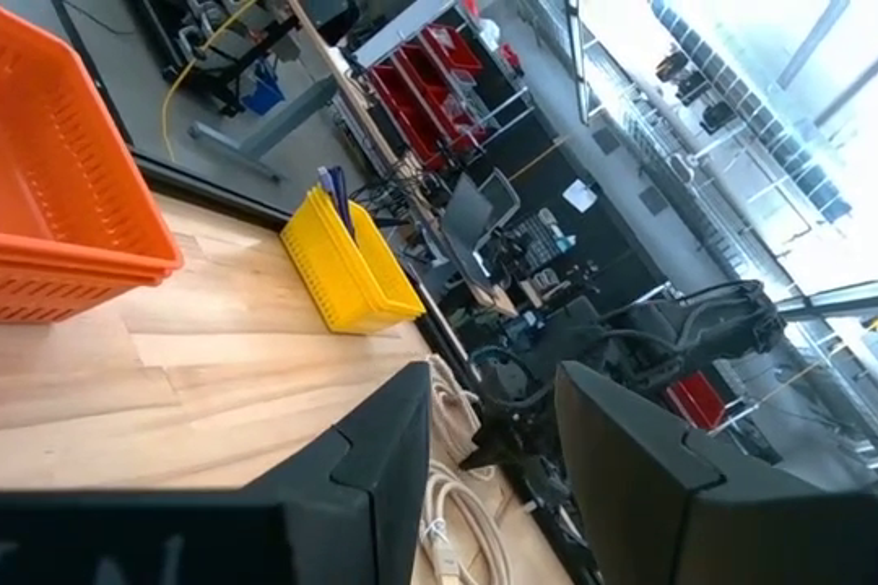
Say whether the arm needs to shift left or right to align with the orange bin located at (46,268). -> Left
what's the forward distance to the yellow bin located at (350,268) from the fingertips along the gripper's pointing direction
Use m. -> 0.402 metres
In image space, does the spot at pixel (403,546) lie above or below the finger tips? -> Below
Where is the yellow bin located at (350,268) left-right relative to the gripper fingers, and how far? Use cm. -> Left 11.0 centimetres
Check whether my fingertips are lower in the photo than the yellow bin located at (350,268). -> Yes
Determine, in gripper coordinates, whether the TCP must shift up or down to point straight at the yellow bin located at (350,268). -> Down
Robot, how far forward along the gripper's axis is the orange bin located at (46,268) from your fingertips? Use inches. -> 3.9 inches
